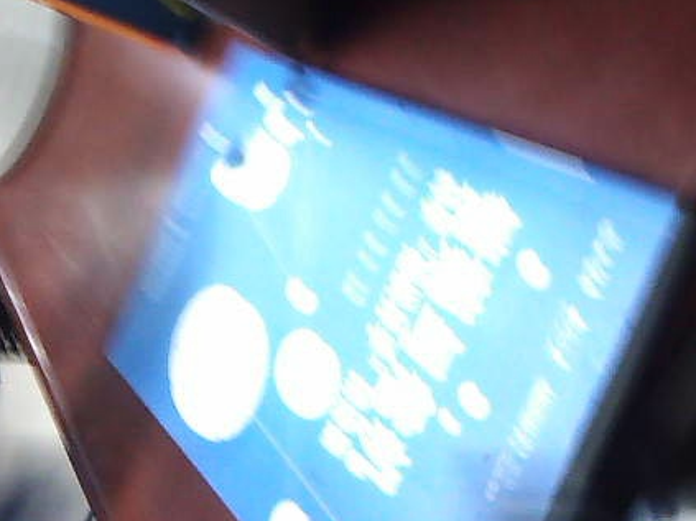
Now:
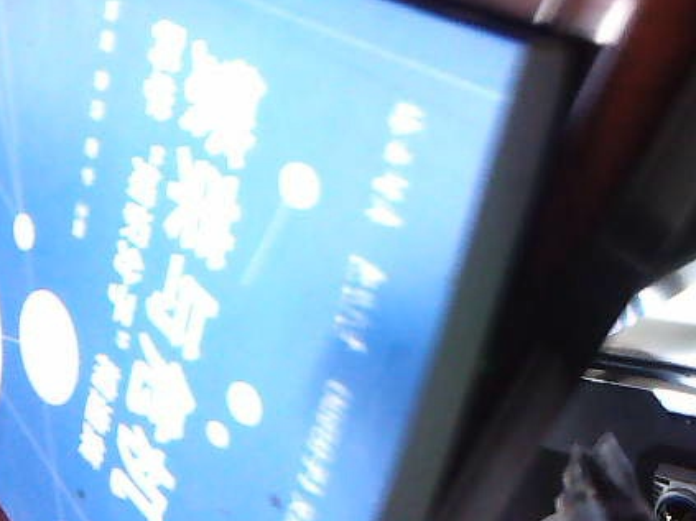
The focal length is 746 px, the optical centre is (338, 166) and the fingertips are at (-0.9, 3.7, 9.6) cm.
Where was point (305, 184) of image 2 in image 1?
[534, 267]
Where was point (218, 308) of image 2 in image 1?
[459, 342]
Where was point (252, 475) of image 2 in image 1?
[475, 450]
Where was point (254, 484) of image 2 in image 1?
[474, 456]
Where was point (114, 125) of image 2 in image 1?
[390, 226]
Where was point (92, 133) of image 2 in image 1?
[371, 229]
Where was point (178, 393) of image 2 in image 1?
[424, 403]
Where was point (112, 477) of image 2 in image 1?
[352, 462]
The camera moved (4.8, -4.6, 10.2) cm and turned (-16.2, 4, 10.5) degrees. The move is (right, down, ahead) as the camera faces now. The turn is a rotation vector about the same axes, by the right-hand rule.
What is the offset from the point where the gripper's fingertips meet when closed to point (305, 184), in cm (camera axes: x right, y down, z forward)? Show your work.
Match in image 1: (534, 267)
Lens distortion: small
Without the rotation = (534, 267) rotated by (16.2, -4, -10.5) degrees = (476, 23)
Disparity in x = 476 - 305 = 171 px
Pixels from centre = 476 - 338 = 138 px
Depth = (focal length * move right - pixels from centre * move ahead) / disparity = (746 * 4.8 - 138 * 10.2) / 171 = (3580.8 - 1407.6) / 171 = 2173.2 / 171 = 12.7 cm
Right of the camera = (x - centre x) * depth / focal length = (305 - 338) * 12.7 / 746 = -0.6 cm
Down from the camera = (y - centre y) * depth / focal length = (184 - 166) * 12.7 / 746 = 0.3 cm
From the fingertips = (right, down, depth) - fingertips = (-0.6, 0.3, 12.7) - (-0.9, 3.7, 9.6) = (0.3, -3.4, 3.1) cm
Between the fingers? no
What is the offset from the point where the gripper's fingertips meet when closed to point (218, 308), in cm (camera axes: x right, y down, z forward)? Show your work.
Match in image 1: (459, 342)
Lens distortion: small
Without the rotation = (459, 342) rotated by (16.2, -4, -10.5) degrees = (414, 109)
Disparity in y = 109 - 308 = -199 px
Pixels from centre = 109 - 166 = -57 px
Depth = (focal length * move down - pixels from centre * move ahead) / disparity = (746 * (-4.6) - (-57) * 10.2) / (-199) = (-3431.6 - (-581.4)) / (-199) = -2850.2 / (-199) = 14.3 cm
Right of the camera = (x - centre x) * depth / focal length = (218 - 338) * 14.3 / 746 = -2.3 cm
Down from the camera = (y - centre y) * depth / focal length = (308 - 166) * 14.3 / 746 = 2.7 cm
From the fingertips = (right, down, depth) - fingertips = (-2.3, 2.7, 14.3) - (-0.9, 3.7, 9.6) = (-1.4, -1.0, 4.7) cm
Between the fingers? no
